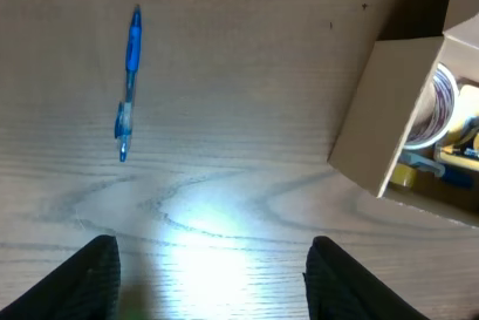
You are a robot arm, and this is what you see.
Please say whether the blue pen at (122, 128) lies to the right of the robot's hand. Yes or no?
No.
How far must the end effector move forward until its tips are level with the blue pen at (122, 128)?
Close to 10.1 inches.
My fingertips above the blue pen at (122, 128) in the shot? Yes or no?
No.
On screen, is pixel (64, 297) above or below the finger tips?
Pixel (64, 297) appears below the finger tips in the picture.
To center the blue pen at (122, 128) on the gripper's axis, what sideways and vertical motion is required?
It's 3.3 inches left and 3.8 inches down in the gripper's frame.
